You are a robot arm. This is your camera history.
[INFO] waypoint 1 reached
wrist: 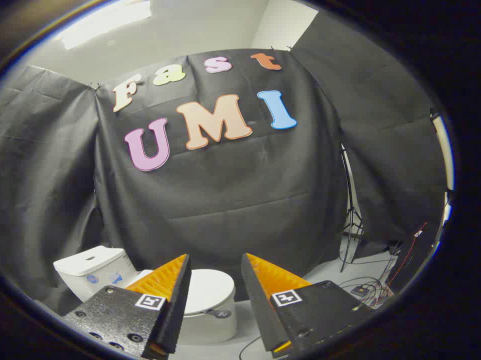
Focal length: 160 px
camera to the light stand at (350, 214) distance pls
Looks like 78.8 centimeters.
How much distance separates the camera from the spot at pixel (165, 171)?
Roughly 74.7 centimeters from the viewpoint.
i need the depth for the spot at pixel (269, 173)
Depth: 75.4 centimeters.
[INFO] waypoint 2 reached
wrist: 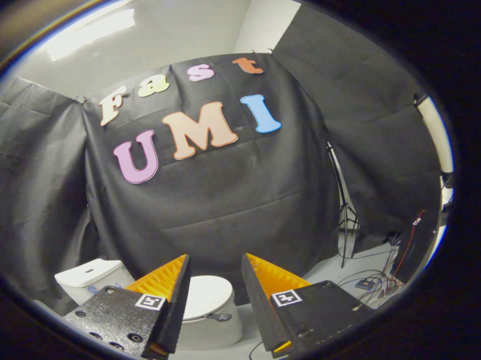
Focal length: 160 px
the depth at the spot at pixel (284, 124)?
Depth: 82.9 centimeters.
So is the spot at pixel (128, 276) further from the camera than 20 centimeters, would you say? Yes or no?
yes
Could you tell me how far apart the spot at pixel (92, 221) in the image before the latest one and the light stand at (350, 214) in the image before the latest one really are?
Estimated: 146.6 centimeters.
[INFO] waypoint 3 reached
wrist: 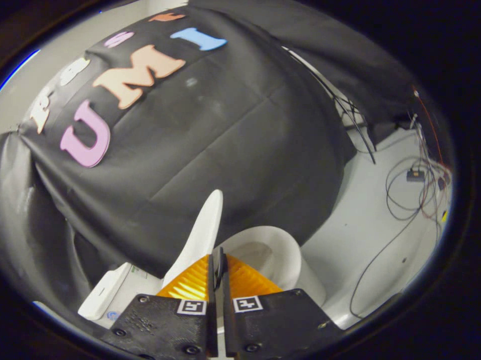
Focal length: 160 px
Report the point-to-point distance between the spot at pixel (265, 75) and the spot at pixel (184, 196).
Around 59.3 centimeters.
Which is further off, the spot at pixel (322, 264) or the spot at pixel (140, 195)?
Farther: the spot at pixel (140, 195)
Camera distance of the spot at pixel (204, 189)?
About 52.1 centimeters from the camera.
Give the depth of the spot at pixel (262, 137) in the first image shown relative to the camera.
Maybe 78.5 centimeters.
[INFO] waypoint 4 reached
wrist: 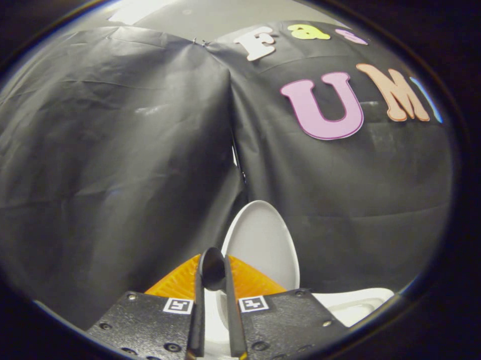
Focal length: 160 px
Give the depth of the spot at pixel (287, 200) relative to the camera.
Somewhere near 54.5 centimeters.
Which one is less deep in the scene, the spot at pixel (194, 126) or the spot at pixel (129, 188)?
The spot at pixel (129, 188) is in front.
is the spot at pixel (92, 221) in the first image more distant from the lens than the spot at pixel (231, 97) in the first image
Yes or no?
no
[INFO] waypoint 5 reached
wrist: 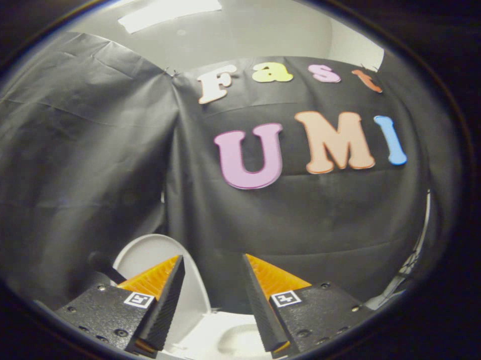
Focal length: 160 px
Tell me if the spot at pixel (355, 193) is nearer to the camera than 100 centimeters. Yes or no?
yes
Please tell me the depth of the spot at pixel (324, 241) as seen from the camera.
Maybe 49.9 centimeters.
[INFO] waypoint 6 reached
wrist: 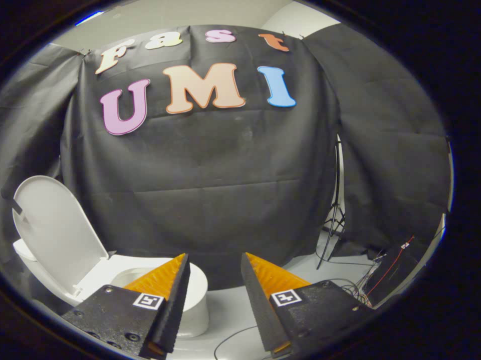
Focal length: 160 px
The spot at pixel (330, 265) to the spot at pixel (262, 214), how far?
It's about 58.7 centimeters.
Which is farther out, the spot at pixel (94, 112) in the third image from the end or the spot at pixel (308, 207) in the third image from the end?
Farther: the spot at pixel (308, 207) in the third image from the end
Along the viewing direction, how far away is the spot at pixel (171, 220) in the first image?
Looks like 70.7 centimeters.
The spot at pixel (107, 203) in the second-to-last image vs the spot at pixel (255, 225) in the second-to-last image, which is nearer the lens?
The spot at pixel (107, 203) in the second-to-last image is nearer the lens.
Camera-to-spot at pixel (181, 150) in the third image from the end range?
It's 41.3 centimeters away.
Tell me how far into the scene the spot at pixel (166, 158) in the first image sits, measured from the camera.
About 75.9 centimeters.
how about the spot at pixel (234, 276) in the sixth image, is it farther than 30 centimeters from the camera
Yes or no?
yes
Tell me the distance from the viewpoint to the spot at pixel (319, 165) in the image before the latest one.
About 59.4 centimeters.
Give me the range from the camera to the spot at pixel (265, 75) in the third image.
About 47.2 centimeters.
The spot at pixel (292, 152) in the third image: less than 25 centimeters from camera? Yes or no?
no
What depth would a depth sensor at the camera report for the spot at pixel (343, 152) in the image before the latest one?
Its depth is about 58.1 centimeters.
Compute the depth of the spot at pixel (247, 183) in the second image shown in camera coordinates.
The spot at pixel (247, 183) in the second image shown sits about 75.9 centimeters away.
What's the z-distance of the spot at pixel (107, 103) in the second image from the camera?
Its depth is about 84.2 centimeters.
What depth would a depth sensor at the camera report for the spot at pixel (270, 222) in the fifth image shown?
It's 57.4 centimeters away.
